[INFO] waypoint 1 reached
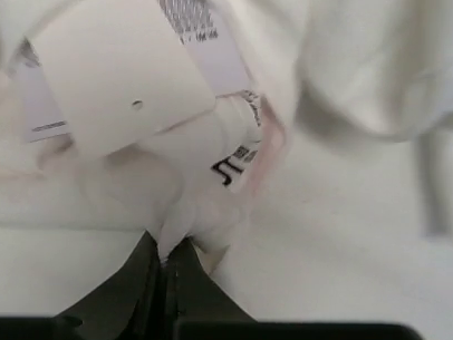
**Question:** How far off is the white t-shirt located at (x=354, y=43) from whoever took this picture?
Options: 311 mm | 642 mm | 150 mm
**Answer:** 150 mm

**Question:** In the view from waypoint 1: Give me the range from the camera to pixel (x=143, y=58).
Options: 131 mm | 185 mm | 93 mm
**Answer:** 131 mm

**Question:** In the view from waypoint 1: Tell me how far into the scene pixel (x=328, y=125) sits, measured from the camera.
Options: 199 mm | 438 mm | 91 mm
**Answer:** 199 mm

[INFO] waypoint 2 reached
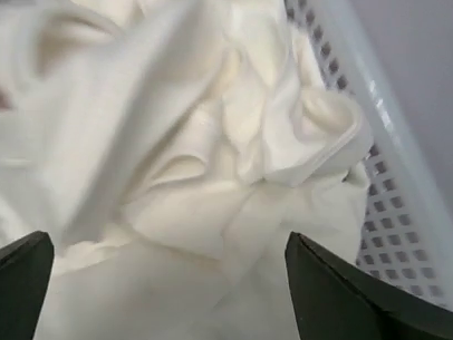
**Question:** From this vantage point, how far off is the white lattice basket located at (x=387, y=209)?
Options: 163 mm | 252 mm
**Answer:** 252 mm

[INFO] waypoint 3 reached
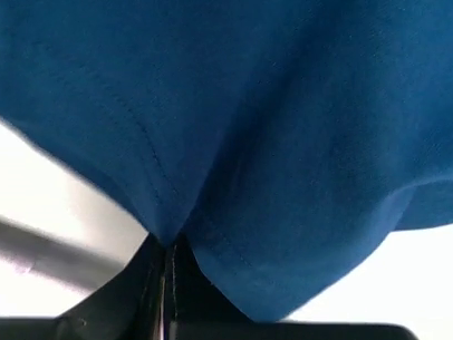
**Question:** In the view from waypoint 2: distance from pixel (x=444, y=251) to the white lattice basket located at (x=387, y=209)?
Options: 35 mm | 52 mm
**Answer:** 35 mm

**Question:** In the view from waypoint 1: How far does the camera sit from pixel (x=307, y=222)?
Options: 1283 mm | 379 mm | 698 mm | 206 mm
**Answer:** 206 mm

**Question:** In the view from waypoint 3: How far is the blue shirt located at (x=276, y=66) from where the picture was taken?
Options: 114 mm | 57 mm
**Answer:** 114 mm

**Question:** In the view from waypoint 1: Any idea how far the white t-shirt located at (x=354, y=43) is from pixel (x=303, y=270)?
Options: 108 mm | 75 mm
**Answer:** 108 mm

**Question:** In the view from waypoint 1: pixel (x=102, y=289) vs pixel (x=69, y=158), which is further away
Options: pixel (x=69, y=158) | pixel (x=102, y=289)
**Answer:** pixel (x=69, y=158)

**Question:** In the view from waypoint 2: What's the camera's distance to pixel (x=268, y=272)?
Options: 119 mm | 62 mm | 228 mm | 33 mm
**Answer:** 228 mm

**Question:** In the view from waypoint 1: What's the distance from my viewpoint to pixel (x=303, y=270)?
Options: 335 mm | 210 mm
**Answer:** 210 mm

